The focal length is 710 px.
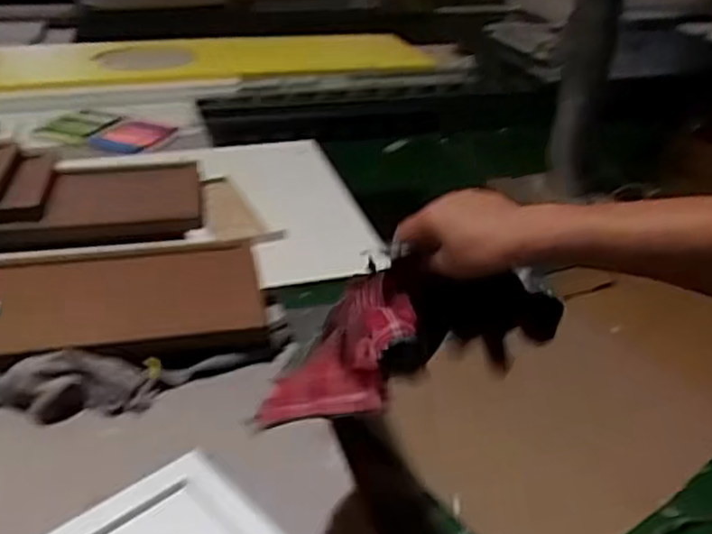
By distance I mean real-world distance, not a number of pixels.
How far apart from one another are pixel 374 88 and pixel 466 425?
1393 millimetres

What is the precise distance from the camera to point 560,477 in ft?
8.02

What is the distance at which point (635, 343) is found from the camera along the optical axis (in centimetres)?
219.5

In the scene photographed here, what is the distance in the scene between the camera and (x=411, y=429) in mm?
2247

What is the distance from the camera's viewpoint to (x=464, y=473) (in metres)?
2.38

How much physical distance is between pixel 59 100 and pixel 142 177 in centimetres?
43.2

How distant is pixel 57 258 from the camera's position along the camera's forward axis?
1.00m

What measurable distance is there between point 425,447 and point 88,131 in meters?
1.43

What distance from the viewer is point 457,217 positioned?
57.6 centimetres

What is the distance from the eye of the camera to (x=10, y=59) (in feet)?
5.18

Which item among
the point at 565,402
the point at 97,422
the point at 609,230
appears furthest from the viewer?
the point at 565,402

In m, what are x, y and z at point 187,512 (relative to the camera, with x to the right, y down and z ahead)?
(-0.114, 0.166, 0.495)

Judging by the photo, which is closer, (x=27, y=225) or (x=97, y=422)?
(x=97, y=422)

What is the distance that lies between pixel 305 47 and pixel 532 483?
161.4 cm

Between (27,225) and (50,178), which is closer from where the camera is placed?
(27,225)

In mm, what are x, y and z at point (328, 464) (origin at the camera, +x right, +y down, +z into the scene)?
(-30, 215, 788)

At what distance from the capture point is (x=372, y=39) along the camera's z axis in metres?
2.04

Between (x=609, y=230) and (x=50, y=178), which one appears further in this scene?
(x=50, y=178)

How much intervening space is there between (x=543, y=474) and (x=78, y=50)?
191.9 centimetres

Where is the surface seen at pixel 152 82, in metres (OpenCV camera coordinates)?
(-0.457, -0.416, 1.591)

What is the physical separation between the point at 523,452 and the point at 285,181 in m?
1.50

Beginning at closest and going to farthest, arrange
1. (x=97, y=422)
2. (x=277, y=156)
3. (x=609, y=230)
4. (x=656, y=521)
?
(x=609, y=230) → (x=97, y=422) → (x=277, y=156) → (x=656, y=521)

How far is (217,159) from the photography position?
1.28m
